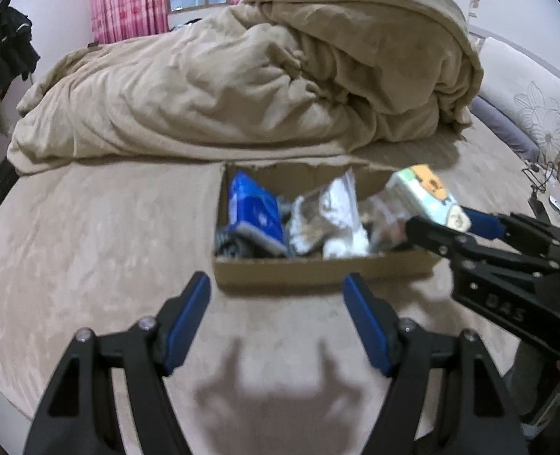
please estimate depth for the blue packet
It may not be in the frame, in which case answer 'unknown'. -> ~7.9 inches.
How do the surface at [390, 105] and the surface at [217, 379] compare, which is closer to the camera? -> The surface at [217, 379].
is there a rumpled beige duvet here
True or false? -> True.
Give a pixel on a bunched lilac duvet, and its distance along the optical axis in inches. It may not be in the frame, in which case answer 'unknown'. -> unknown
What's the range from the camera to the box at [315, 272]? It may not be in the frame, in which case answer 'unknown'. -> ~8.2 inches.
